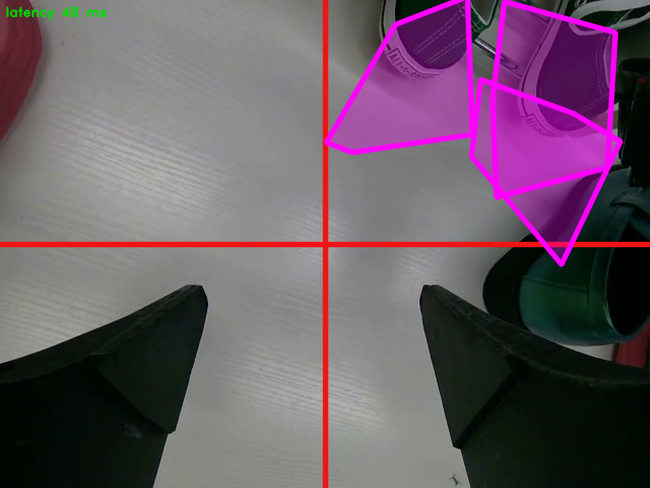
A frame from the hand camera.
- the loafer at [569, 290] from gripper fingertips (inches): 10.0
